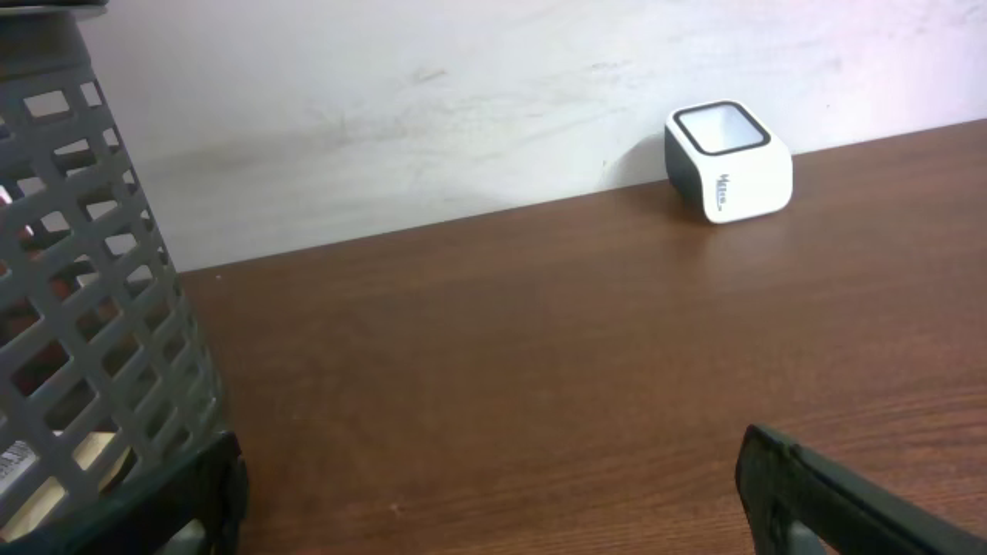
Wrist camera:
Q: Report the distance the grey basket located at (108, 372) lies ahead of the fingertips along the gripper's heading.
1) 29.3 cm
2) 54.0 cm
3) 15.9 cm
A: 3
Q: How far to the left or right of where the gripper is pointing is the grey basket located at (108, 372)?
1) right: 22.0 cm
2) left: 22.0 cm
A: 2
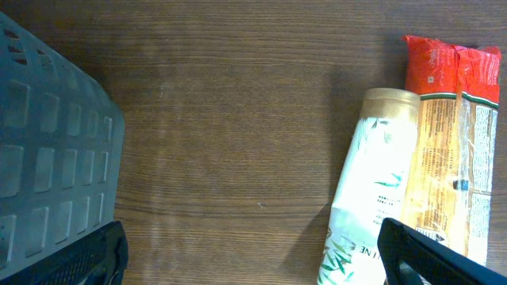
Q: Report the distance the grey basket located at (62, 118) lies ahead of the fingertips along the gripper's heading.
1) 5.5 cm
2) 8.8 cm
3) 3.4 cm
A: 2
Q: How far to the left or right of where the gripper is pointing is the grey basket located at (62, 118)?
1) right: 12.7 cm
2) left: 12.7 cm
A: 2
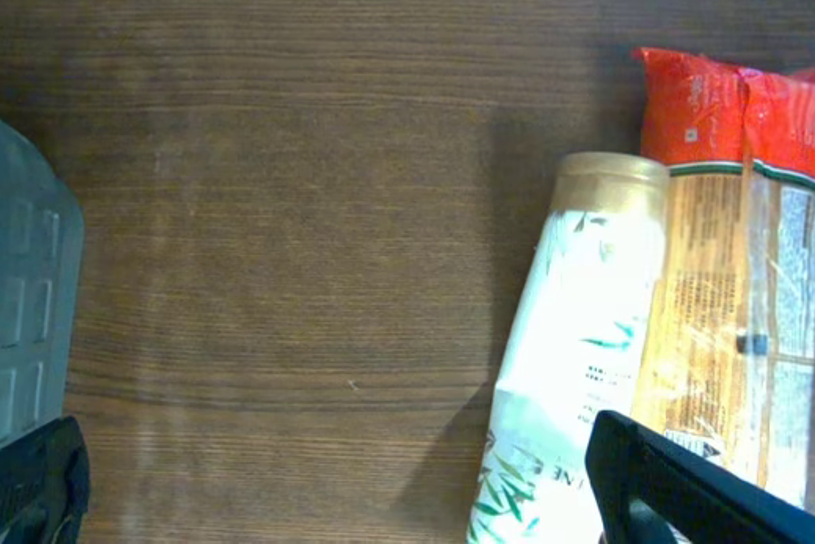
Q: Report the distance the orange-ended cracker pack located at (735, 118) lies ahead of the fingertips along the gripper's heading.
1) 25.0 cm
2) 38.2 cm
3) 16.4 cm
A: 3
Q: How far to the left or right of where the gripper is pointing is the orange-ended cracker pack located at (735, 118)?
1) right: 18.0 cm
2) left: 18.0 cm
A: 1
